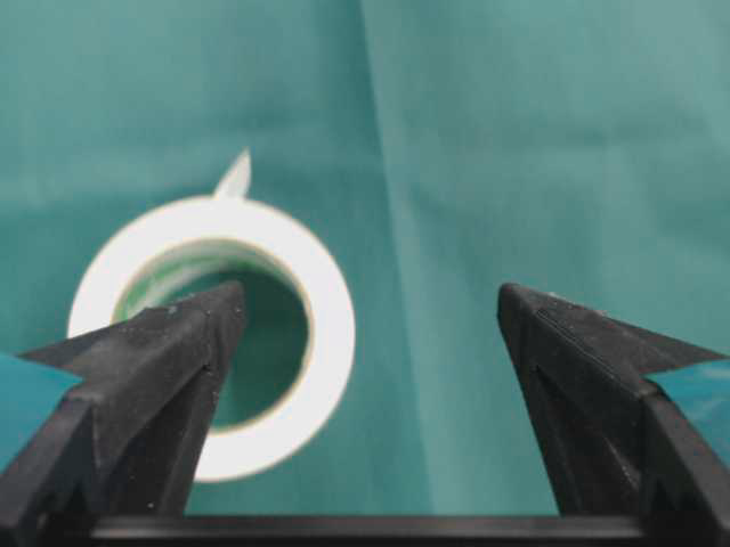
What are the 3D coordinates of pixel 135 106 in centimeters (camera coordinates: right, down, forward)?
(-10.4, -7.8, 34.7)

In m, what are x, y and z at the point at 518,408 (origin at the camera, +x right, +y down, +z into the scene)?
(0.073, 0.062, 0.319)

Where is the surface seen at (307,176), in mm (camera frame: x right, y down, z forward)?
(-21, -44, 343)

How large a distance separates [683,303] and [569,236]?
60 mm

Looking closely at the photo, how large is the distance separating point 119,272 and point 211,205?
0.04m

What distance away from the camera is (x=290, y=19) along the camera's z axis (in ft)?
1.18

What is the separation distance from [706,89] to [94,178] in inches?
11.86

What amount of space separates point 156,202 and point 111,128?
4.3cm

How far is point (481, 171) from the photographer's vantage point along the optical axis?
344 millimetres

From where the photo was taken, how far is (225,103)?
350 millimetres

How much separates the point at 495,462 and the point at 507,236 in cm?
10.2

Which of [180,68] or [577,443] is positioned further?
[180,68]

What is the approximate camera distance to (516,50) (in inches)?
14.17

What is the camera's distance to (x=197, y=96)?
0.35 metres

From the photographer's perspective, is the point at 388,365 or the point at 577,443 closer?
the point at 577,443

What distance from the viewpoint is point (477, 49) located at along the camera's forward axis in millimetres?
359

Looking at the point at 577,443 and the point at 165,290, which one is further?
the point at 165,290

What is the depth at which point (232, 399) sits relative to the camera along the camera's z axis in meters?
0.33

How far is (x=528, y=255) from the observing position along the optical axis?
33.6 centimetres

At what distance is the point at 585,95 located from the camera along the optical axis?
1.170 ft

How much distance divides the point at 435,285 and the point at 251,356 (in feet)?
0.29
